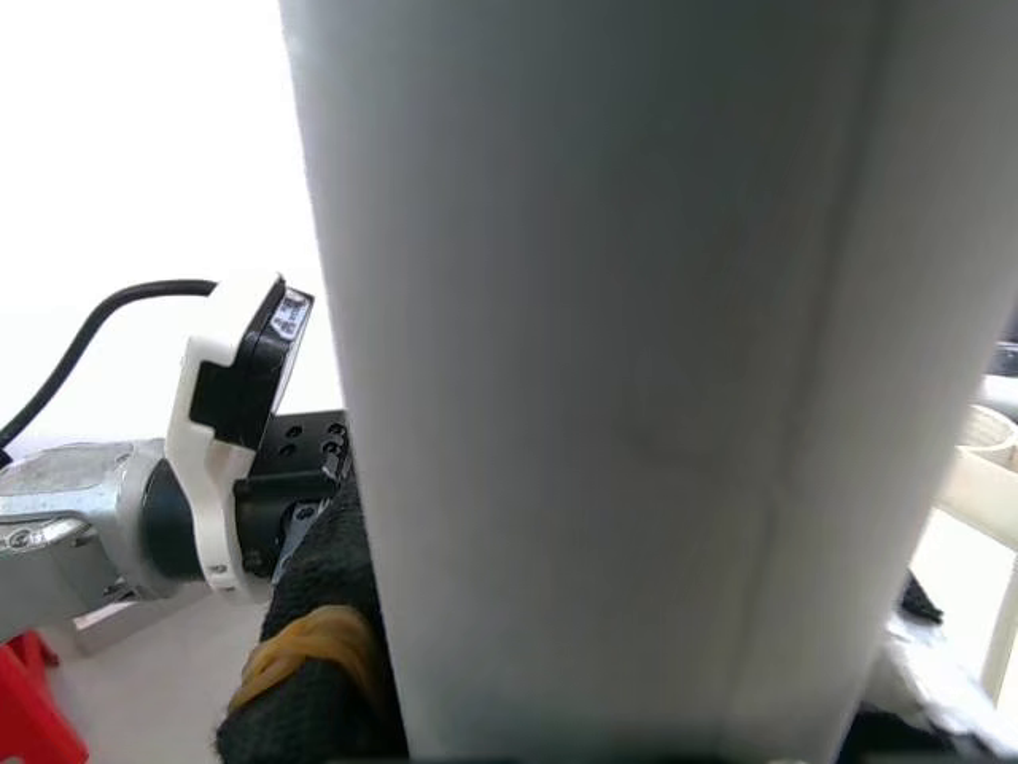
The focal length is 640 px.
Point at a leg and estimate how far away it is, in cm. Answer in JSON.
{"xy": [637, 366], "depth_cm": 4.5}
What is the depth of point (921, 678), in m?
0.065
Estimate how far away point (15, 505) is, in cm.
20.6
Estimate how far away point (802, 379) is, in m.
0.045
